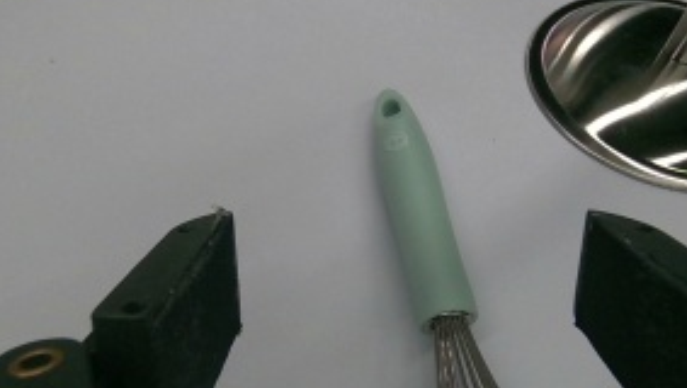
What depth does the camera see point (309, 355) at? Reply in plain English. In this image, the depth of point (309, 355) is roughly 0.199 m.
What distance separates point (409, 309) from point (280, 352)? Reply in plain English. The actual distance between point (409, 309) and point (280, 352) is close to 0.053 m.
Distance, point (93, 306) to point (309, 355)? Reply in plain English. A straight line from point (93, 306) to point (309, 355) would be 0.090 m long.
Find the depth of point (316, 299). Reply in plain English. From the lens, point (316, 299) is about 0.211 m away.
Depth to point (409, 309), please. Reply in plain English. Looking through the camera, point (409, 309) is about 0.209 m away.
